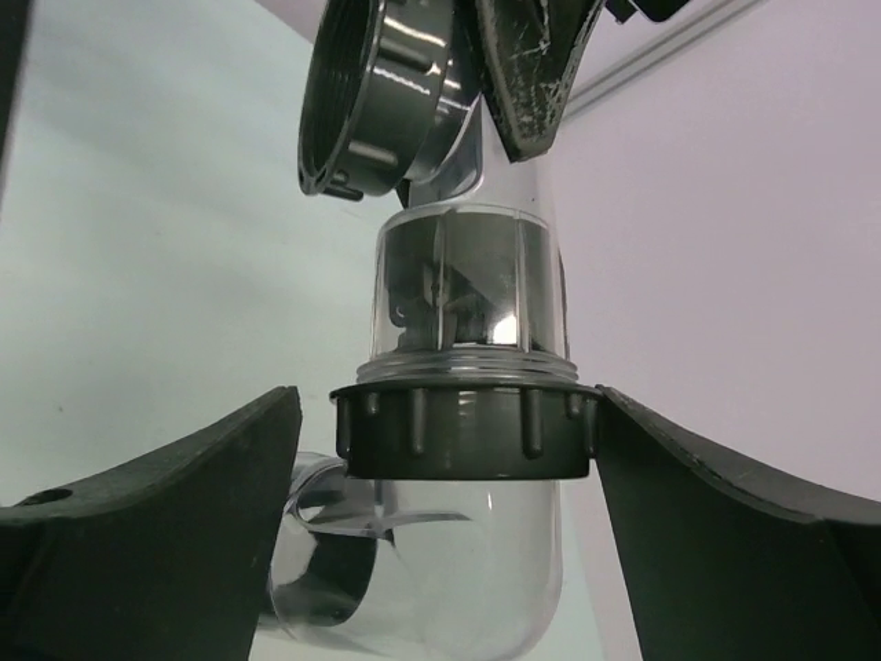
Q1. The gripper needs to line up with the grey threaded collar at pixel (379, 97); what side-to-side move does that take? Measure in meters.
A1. Left by 0.014 m

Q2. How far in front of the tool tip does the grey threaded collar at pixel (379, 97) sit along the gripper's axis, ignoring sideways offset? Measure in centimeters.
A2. 4.3 cm

